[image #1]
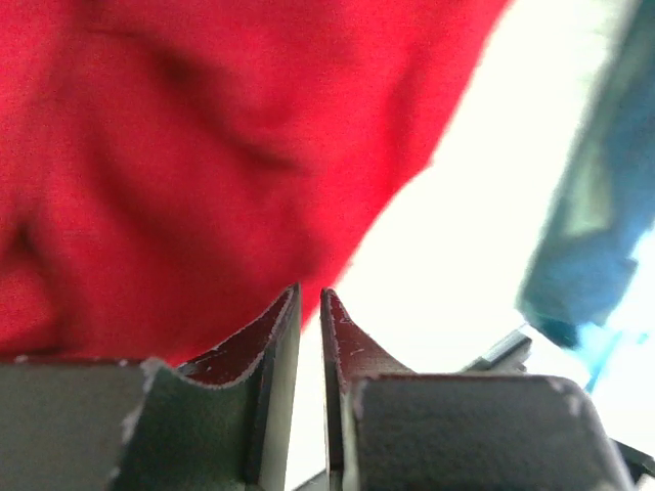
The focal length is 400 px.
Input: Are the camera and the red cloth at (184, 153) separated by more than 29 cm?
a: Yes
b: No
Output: b
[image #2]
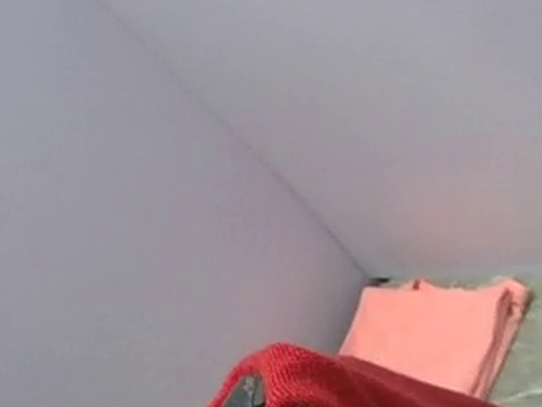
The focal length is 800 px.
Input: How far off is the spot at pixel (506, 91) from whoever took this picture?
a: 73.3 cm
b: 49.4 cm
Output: a
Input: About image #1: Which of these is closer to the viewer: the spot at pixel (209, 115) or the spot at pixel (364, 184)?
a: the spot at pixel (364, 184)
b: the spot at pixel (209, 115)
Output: b
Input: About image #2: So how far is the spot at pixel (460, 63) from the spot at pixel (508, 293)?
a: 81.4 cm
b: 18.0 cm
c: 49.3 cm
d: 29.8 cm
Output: d
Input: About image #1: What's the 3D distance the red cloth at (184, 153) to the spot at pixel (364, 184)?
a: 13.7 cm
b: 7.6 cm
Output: b
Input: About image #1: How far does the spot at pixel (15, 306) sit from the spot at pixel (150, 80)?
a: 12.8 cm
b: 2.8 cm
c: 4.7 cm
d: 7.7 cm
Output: d
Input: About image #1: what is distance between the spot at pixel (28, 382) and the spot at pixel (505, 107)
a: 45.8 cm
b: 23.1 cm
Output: b
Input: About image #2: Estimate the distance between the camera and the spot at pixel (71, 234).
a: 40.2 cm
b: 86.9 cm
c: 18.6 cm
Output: b
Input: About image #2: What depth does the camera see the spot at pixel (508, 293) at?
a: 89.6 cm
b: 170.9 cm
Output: a
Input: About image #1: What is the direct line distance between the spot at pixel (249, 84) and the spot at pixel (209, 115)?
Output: 1.6 cm
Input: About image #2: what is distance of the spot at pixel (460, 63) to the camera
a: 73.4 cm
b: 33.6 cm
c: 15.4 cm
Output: a
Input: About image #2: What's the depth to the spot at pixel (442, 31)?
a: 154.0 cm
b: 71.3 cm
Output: b
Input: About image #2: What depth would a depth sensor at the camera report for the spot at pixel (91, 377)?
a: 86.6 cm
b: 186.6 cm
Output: a
